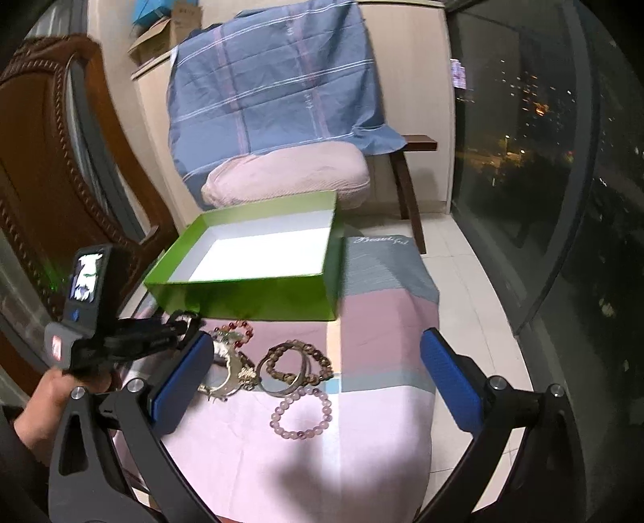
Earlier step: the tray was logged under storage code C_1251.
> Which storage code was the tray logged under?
C_1251
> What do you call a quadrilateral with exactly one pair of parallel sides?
It is called a trapezoid, or a trapezium in British English.
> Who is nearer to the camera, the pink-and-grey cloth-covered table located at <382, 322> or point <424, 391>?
Point <424, 391>
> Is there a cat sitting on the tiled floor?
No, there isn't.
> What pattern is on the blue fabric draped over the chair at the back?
It has a plaid pattern of pale lines crossing the blue.
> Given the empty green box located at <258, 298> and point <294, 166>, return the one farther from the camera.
Point <294, 166>
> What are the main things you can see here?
There is an open box, several bracelets, a cloth-covered surface, a carved wooden chair back, a chair draped with fabric, dark windows and a gripper.
